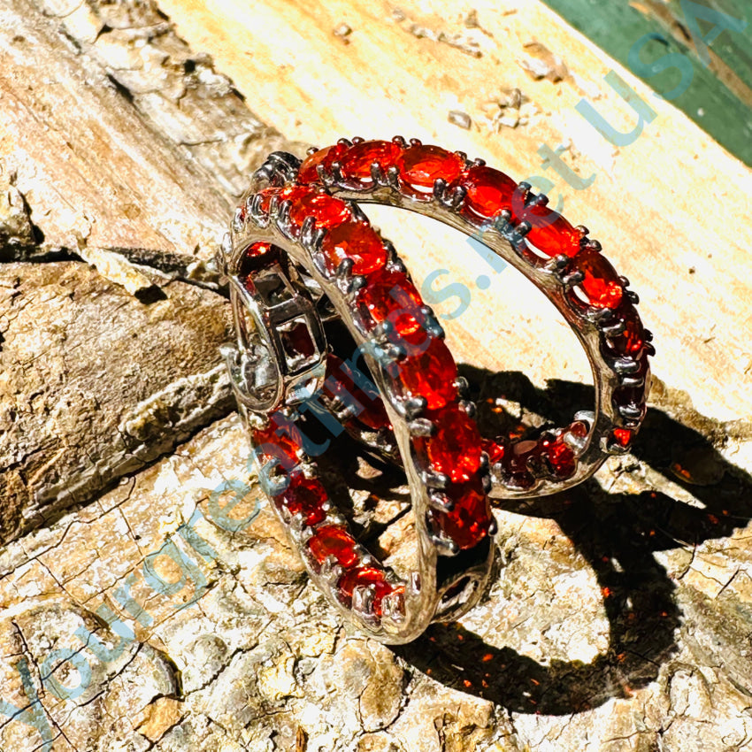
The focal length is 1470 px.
The red gemstone at pixel 452,444 and the silver latch mechanism at pixel 274,341: distance? (Unit: cm)
approx. 2.1cm
I want to know how far the red gemstone at pixel 452,444 is from the camera. (Unit: cm)
approx. 8.9cm
Range to the silver latch mechanism? (Unit: cm)
approx. 10.4cm
